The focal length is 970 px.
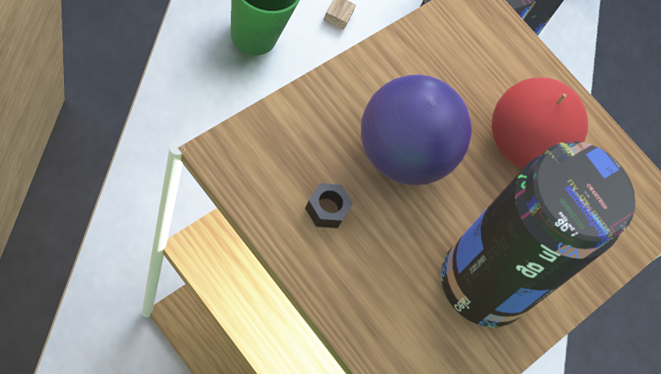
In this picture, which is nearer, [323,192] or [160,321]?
[323,192]

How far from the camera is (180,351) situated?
3.054 ft

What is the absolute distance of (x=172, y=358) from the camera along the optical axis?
36.90 inches

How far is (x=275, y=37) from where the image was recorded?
42.38 inches

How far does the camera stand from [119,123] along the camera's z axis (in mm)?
2069

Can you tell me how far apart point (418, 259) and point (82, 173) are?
1472 millimetres

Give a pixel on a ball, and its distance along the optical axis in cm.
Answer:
(415,129), 60.9 cm

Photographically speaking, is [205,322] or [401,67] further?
[205,322]

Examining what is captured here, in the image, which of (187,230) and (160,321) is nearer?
(187,230)

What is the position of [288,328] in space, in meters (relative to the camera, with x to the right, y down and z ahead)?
(-0.034, 0.114, 0.785)

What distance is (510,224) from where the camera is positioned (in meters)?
0.535

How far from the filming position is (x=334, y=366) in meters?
0.780

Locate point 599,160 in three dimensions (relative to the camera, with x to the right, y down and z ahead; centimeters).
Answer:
(14.6, -1.5, 52.6)

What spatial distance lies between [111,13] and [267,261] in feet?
5.512

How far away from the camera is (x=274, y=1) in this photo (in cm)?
109.5

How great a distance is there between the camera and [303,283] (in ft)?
2.037

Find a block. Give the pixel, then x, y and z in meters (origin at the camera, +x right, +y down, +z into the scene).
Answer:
(340, 12), at (0.011, -0.204, 1.138)

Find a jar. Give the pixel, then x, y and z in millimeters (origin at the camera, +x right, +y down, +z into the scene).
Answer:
[538,234], at (111, 25, 519)

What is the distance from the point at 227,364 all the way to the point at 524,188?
19.18 inches

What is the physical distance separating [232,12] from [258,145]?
436 millimetres

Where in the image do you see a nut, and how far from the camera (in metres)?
(334,195), 0.644 metres
